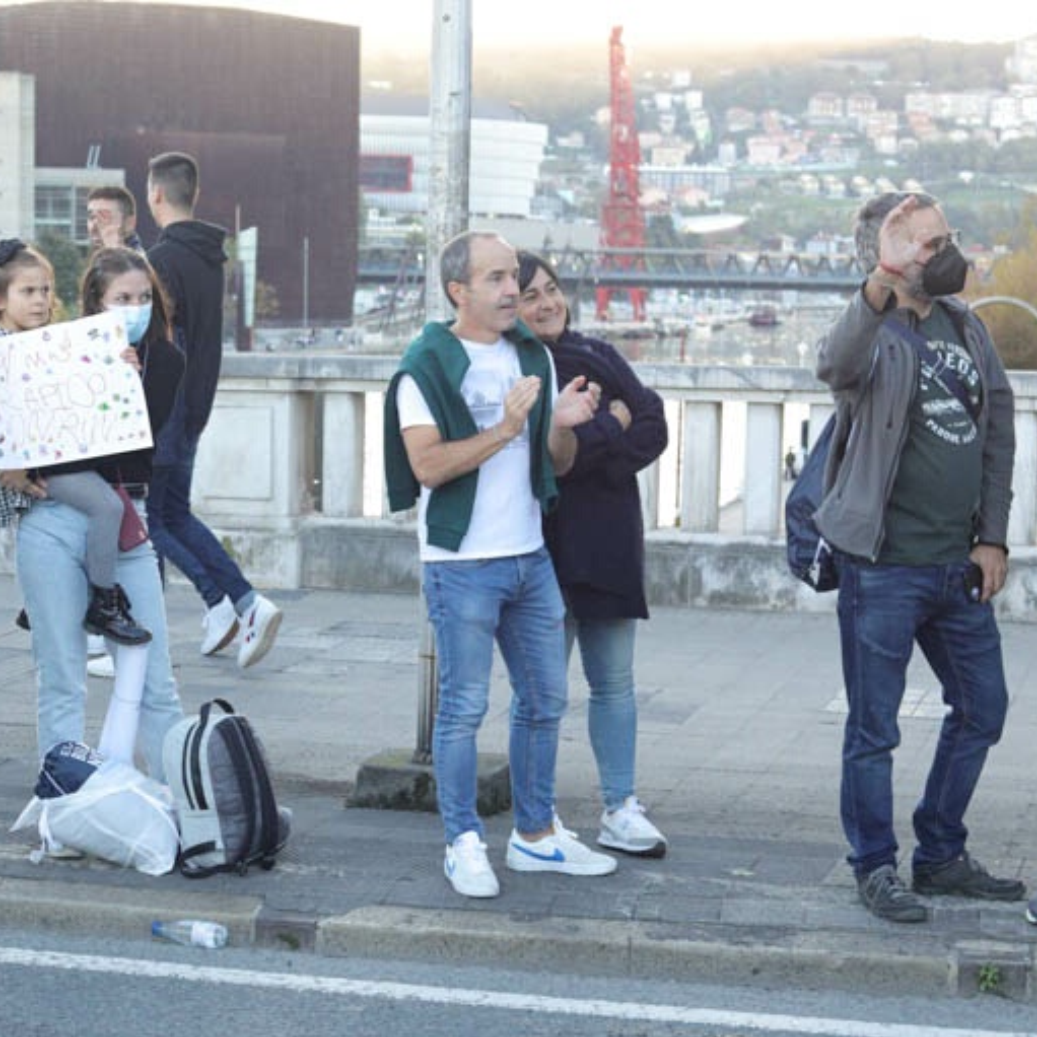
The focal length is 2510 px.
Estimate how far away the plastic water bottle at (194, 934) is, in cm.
682.8
